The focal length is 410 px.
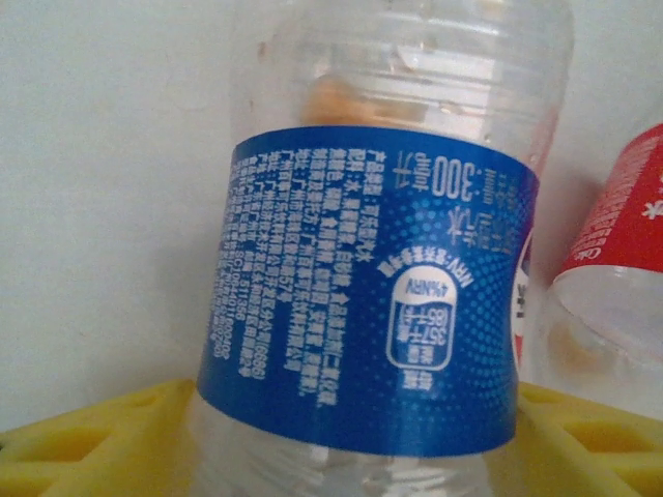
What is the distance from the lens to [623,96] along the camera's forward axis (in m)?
0.139

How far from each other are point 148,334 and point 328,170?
0.064m

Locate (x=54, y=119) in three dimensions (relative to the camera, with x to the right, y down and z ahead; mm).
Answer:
(-65, -30, 94)

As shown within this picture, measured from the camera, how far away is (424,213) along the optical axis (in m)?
0.062

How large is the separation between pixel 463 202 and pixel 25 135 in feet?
0.318

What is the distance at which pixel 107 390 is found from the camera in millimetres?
94

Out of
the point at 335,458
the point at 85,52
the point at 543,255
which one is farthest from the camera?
the point at 543,255

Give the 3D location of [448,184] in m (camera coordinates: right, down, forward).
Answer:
(0.018, -0.010, 0.063)

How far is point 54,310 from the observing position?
9.2cm

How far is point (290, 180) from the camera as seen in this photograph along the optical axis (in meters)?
0.066

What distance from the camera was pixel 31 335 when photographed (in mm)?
91

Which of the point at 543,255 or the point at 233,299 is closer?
the point at 233,299

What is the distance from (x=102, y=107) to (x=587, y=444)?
0.407ft

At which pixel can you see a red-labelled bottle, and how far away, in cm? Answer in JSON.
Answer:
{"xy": [622, 217], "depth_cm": 10.5}

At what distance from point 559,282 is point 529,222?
0.051 m

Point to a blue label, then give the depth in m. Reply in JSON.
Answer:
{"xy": [373, 312], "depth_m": 0.060}

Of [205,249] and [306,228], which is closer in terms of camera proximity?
[306,228]

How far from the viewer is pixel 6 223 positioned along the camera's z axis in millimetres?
90

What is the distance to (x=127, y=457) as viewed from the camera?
0.063m
